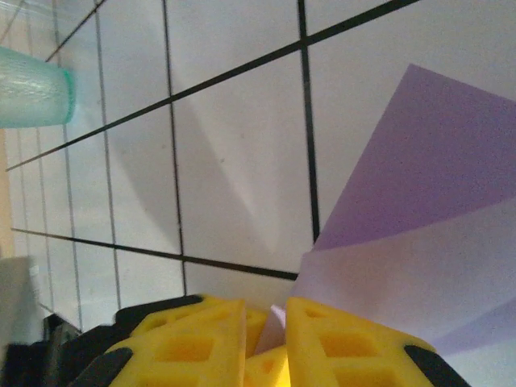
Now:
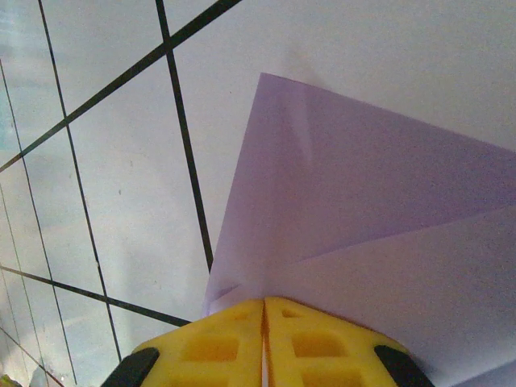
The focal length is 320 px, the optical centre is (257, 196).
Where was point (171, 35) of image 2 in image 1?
[309, 35]
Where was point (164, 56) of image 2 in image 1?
[298, 51]
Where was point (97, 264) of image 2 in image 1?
[178, 226]
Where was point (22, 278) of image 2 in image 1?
[74, 244]
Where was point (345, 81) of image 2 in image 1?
[470, 79]
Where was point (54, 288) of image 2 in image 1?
[115, 251]
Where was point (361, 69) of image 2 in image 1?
[486, 71]
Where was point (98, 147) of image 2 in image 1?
[205, 123]
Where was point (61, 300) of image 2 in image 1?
[122, 261]
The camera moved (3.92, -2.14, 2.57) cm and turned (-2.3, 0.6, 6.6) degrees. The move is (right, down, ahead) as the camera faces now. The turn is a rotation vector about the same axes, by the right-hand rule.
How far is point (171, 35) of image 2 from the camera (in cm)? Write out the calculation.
Match in image 1: (309, 35)
Lens distortion: small
Without the rotation = (309, 35) rotated by (2.3, -0.6, -6.6) degrees = (287, 14)
Shift in x = 287 - 171 = 116 px
Pixels from centre = 287 - 257 = 30 px
Depth = (focal length · move right - pixels from centre · move ahead) / shift = (320 · 3.92 - 30 · 2.57) / 116 = (1254.4 - 77.1) / 116 = 1177.3 / 116 = 10.1 cm
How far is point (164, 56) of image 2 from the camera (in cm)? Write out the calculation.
Match in image 1: (298, 51)
Lens distortion: small
Without the rotation = (298, 51) rotated by (2.3, -0.6, -6.6) degrees = (277, 32)
Shift in x = 277 - 164 = 113 px
Pixels from centre = 277 - 257 = 20 px
Depth = (focal length · move right - pixels from centre · move ahead) / shift = (320 · 3.92 - 20 · 2.57) / 113 = (1254.4 - 51.4) / 113 = 1203 / 113 = 10.6 cm
